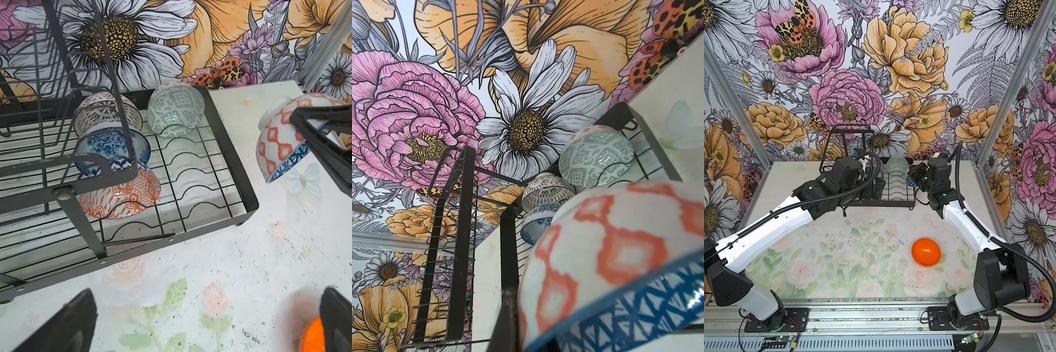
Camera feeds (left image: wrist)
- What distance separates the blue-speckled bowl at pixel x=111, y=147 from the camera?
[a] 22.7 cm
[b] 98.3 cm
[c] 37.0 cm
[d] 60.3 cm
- c
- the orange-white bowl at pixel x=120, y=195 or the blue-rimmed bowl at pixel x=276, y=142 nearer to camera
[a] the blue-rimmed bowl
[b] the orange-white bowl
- a
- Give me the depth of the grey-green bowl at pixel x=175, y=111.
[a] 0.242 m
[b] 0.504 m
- b
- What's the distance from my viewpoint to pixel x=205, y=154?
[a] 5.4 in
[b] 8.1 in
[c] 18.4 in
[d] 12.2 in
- c
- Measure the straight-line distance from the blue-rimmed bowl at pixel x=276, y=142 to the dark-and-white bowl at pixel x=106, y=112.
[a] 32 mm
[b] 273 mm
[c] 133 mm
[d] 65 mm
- b
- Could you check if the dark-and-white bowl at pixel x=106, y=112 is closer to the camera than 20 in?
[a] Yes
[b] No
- a
